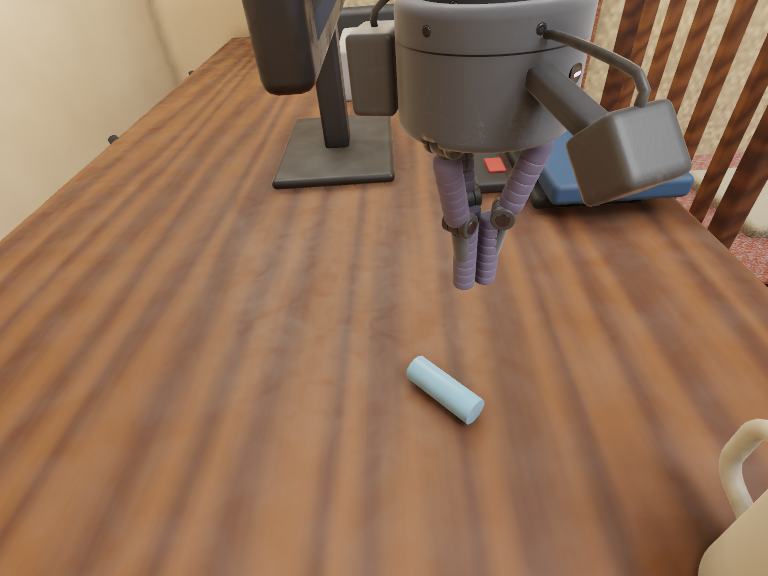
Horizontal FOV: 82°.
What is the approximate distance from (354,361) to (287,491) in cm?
12.0

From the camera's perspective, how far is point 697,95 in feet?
3.927

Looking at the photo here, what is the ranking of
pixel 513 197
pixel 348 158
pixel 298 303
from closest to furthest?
pixel 513 197
pixel 298 303
pixel 348 158

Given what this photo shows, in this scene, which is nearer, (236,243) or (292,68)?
(292,68)

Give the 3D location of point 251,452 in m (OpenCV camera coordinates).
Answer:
(-0.099, 0.123, 0.328)

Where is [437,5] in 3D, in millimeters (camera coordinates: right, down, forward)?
(20, -106, 164)

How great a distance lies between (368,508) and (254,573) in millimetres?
78

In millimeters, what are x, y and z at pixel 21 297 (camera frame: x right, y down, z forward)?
(-405, 11, 490)

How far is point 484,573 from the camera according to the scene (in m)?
0.259

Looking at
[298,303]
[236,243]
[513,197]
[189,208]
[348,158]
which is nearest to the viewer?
[513,197]

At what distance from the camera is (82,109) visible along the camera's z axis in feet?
3.707

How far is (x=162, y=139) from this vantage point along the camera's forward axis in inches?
32.66

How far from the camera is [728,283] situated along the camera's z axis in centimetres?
43.2

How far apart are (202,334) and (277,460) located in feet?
0.541

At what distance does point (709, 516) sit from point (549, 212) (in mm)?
364

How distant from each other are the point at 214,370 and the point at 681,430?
37.5cm

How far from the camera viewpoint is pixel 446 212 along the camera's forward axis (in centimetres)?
22.9

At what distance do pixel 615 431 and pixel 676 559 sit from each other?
0.084 meters

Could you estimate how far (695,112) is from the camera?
0.762m

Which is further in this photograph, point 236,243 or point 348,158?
point 348,158

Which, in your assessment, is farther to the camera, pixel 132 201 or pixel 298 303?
pixel 132 201

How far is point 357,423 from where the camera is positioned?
34.1 cm

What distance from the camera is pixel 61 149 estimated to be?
1.050 metres
